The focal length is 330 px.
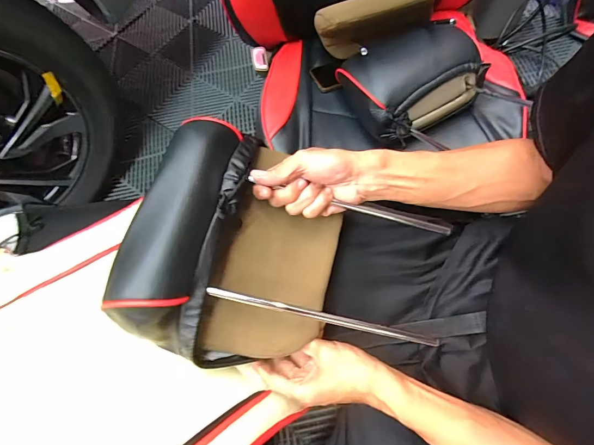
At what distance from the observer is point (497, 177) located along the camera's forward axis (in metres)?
0.376

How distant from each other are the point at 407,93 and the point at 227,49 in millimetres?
839

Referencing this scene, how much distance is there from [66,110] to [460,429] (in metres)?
0.945

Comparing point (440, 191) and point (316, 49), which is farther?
point (316, 49)

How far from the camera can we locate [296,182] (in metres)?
0.381

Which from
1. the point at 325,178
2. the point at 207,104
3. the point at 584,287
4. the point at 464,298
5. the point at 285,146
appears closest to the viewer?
the point at 584,287

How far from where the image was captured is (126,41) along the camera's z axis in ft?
4.097

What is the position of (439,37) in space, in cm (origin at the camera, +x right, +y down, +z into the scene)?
(24.9, -32.3, 54.1)

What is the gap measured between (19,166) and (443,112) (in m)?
0.918

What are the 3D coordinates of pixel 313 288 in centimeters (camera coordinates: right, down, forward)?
(2.2, 7.8, 40.8)

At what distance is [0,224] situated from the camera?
1.901 ft

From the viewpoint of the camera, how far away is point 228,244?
0.404m

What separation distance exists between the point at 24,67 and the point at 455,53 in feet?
2.733

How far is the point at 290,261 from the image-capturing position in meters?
0.414

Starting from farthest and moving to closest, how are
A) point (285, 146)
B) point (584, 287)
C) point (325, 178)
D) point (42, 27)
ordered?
point (42, 27) > point (285, 146) > point (325, 178) > point (584, 287)

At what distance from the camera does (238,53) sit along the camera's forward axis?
110.9 cm

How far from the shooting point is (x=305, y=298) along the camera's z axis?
40.3 centimetres

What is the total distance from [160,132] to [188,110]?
0.358ft

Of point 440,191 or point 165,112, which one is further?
point 165,112

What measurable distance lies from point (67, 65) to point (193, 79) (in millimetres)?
388

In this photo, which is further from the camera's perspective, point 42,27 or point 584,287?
point 42,27

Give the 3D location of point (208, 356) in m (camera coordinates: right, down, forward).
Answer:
(-0.097, 0.148, 0.396)

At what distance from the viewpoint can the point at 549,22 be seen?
985 mm
